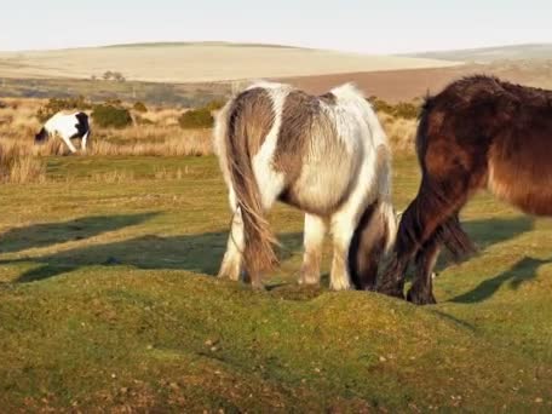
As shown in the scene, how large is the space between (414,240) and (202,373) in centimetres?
425

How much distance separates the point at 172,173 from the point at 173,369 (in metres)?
20.7

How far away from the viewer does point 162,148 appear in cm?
3242

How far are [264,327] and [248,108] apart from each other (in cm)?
248

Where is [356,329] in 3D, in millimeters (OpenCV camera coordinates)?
(550, 839, 7306)

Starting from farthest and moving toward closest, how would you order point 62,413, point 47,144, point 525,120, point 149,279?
point 47,144 > point 525,120 > point 149,279 > point 62,413

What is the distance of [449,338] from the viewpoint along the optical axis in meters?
7.36

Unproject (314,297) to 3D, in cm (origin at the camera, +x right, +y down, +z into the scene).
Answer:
(30, 72, 848)

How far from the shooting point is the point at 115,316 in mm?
7001

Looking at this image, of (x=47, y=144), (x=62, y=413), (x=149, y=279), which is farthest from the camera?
(x=47, y=144)

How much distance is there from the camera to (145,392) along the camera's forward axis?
232 inches

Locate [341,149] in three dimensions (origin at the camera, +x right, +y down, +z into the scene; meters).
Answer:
(0.58, -0.51, 9.48)

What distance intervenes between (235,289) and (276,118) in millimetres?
1924

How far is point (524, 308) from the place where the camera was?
888 cm

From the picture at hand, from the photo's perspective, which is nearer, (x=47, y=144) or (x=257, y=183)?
(x=257, y=183)

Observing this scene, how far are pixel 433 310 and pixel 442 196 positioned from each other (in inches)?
64.5

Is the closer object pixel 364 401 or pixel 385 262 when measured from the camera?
pixel 364 401

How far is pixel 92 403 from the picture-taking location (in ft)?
19.0

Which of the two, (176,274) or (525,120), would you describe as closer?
(176,274)

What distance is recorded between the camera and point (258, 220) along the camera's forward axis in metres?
9.05

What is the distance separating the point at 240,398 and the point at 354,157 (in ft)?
13.3

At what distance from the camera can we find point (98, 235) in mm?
16638

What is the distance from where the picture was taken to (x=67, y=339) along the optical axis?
656 centimetres
